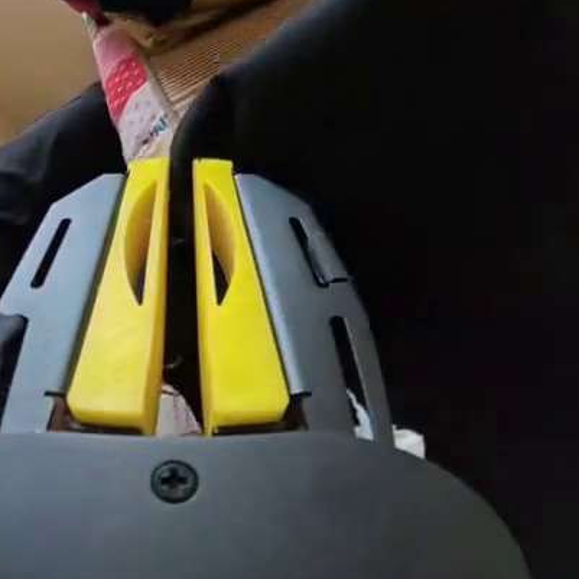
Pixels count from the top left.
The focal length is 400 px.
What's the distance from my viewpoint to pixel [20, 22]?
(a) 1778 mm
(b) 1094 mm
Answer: b
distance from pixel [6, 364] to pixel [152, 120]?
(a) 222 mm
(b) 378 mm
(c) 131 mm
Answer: b
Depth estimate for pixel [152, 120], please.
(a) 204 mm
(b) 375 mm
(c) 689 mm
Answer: b
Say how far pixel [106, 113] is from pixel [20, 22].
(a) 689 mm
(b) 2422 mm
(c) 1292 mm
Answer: c
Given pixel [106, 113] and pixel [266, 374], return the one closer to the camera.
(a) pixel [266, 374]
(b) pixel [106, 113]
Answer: a
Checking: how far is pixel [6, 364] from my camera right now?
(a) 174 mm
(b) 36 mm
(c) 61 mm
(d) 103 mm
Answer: c
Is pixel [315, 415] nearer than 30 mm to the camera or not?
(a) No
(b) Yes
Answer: a
